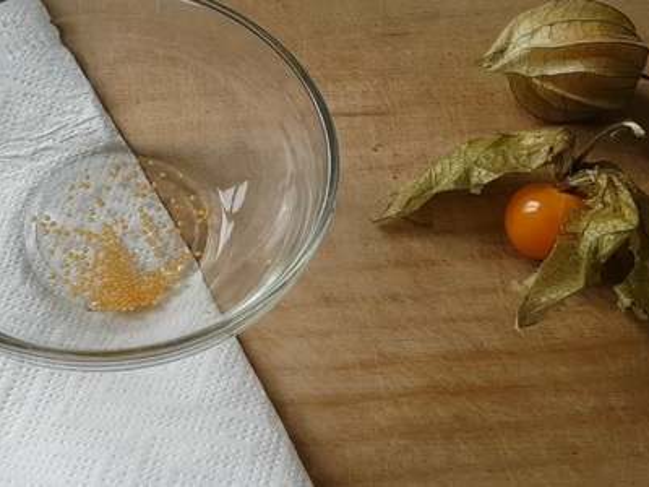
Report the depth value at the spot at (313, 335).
16.1 in
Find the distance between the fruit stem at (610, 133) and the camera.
16.4 in
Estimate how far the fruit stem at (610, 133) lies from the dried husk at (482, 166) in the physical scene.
1.0 in
